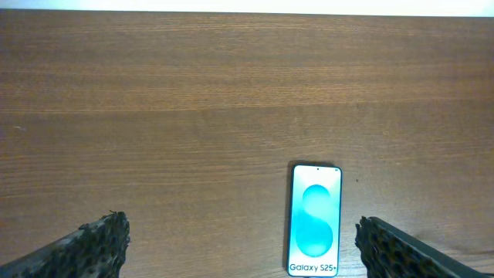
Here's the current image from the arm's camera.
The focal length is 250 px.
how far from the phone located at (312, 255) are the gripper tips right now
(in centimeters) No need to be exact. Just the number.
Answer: 31
